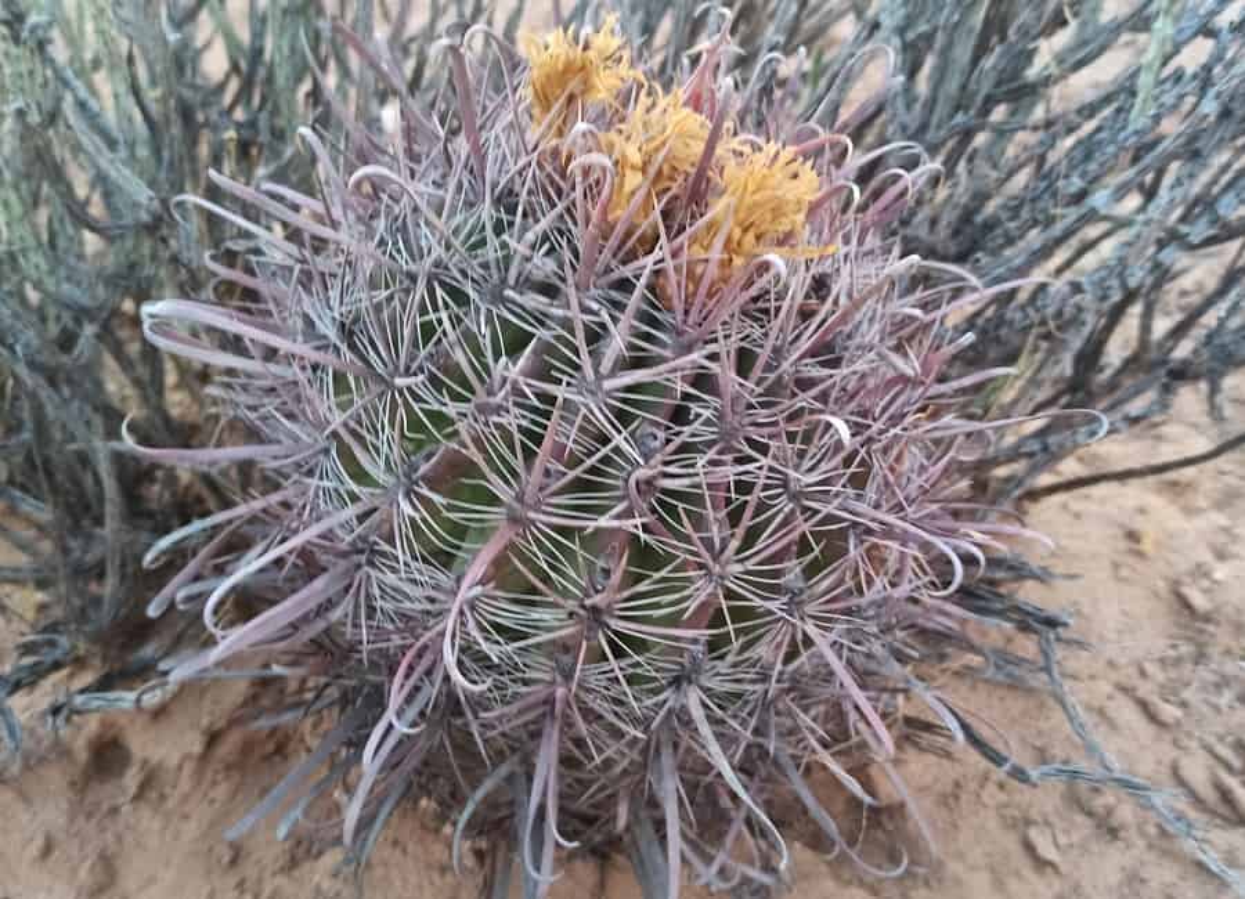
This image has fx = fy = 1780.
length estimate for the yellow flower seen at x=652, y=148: 0.05 meters
